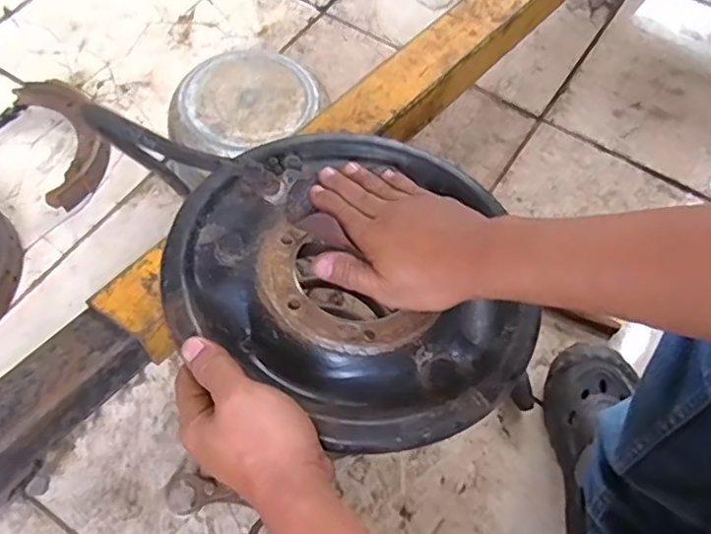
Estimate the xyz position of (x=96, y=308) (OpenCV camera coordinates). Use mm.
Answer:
(-247, 40, 593)

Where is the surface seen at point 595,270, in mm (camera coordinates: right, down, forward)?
(134, 2, 349)

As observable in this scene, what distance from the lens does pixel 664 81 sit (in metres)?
0.990

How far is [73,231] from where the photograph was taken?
815 millimetres

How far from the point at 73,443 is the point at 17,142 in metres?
0.446

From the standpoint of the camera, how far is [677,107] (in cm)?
96.2

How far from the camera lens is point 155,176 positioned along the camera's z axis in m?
0.867

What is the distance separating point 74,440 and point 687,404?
0.616 m

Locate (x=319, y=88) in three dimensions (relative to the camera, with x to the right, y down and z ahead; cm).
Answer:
(-4.5, -22.6, 78.7)

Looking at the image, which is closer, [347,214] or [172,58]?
[347,214]

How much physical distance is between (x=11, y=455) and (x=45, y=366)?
3.13 inches

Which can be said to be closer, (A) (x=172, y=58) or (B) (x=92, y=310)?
(B) (x=92, y=310)

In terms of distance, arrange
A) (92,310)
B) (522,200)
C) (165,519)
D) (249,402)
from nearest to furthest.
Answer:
(249,402) → (92,310) → (165,519) → (522,200)

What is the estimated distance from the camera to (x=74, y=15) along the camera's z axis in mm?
1001

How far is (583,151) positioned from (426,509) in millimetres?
562

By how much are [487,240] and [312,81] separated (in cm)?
48.1

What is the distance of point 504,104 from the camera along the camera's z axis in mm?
970

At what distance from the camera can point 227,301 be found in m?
0.438

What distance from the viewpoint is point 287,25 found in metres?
1.008

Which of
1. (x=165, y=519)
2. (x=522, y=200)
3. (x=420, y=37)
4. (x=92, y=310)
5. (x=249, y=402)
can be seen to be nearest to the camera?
(x=249, y=402)

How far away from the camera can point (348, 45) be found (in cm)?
100.0

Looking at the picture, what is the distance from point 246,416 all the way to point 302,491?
52 millimetres

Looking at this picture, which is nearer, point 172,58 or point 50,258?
point 50,258
